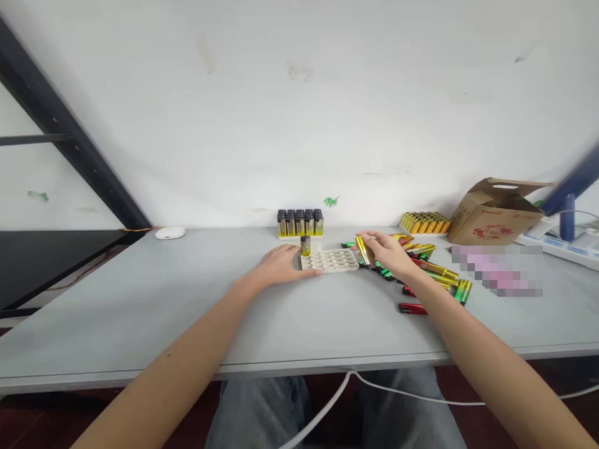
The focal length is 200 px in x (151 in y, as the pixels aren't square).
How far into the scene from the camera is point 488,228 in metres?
0.420

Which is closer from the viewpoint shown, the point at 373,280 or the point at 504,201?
the point at 373,280

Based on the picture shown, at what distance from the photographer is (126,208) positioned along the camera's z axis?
55.8 centimetres

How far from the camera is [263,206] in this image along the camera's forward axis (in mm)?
538

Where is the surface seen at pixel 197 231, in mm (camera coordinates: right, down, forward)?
(-278, 25, 591)

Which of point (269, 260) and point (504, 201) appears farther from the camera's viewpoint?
point (504, 201)

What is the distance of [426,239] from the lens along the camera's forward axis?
49.1cm

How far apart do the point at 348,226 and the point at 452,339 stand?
0.413 m

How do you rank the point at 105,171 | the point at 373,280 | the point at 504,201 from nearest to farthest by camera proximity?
the point at 373,280 < the point at 504,201 < the point at 105,171

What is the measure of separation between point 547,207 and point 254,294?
830 mm

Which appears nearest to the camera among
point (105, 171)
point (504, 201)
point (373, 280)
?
point (373, 280)

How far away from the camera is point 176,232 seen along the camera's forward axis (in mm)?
546

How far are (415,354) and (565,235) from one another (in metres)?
0.657

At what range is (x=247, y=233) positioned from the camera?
0.571 m

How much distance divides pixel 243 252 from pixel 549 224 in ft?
2.614

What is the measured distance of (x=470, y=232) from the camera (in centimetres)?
44.4

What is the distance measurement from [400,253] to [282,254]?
21.3cm

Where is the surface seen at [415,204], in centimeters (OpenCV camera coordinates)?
(33.0, -7.7, 52.7)

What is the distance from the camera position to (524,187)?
0.390 metres

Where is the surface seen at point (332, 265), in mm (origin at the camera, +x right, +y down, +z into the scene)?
(72, 115, 413)

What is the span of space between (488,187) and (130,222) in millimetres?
909

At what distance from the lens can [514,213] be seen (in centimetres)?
37.6
